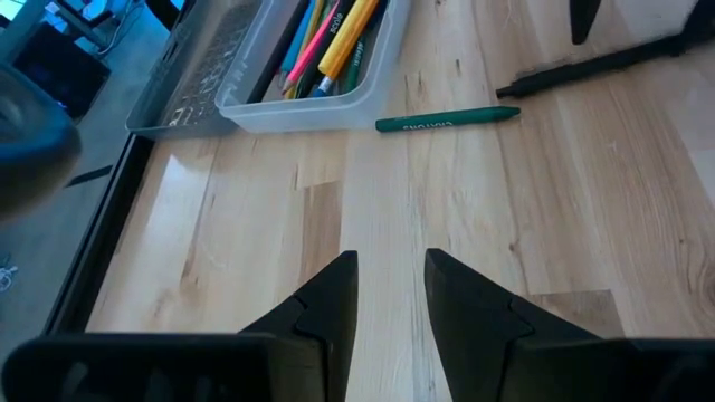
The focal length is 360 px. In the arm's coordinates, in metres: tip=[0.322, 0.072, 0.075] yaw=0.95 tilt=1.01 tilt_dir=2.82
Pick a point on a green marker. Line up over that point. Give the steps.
Green marker: pixel (487, 115)
Where the gripper would land: (454, 332)
Offset right in the picture ≈ 0.039 m
Offset up in the picture ≈ 0.117 m
Picture right, in the arm's axes = (cos(yaw), sin(yaw)) = (cos(0.95), sin(0.95)) = (0.582, 0.813)
Picture up, in the arm's axes = (-sin(yaw), cos(yaw)) = (-0.813, 0.582)
Move = offset right × picture right + offset up × picture up = 0.039 × (0.582, 0.813) + 0.117 × (-0.813, 0.582) = (-0.072, 0.100) m
New position = tip + move = (0.322, 0.072) + (-0.072, 0.100) = (0.250, 0.172) m
Distance to move = √((-0.072)² + 0.100²) = 0.123 m
Already lined up (within 0.02 m)? 0.123 ≥ 0.02, so no
